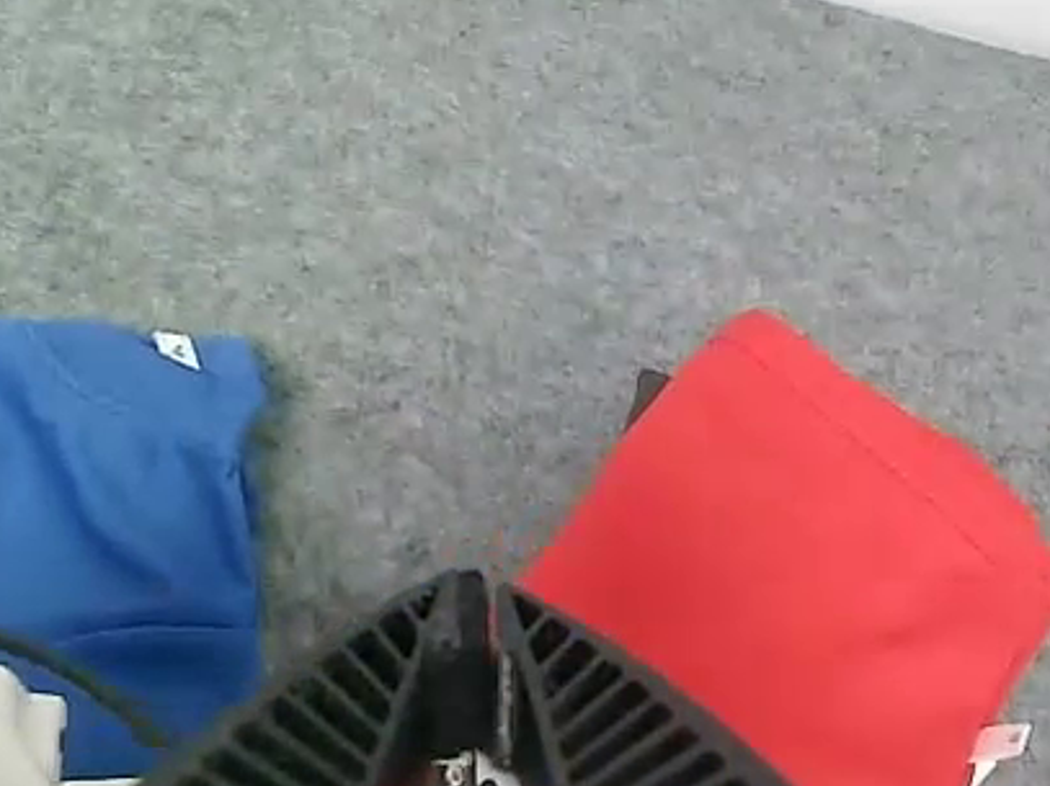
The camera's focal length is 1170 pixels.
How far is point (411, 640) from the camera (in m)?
0.12
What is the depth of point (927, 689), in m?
0.35
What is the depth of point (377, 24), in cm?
47.1
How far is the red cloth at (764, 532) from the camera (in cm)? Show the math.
True size ~ 13.7 cm
Edge pixels: (636, 426), (991, 721)
Size in pixels = sqrt((991 - 636)**2 + (721 - 426)**2) = 462 px
Depth = focal length * true size / size in pixels = 1170 * 13.7 / 462 = 34.7 cm
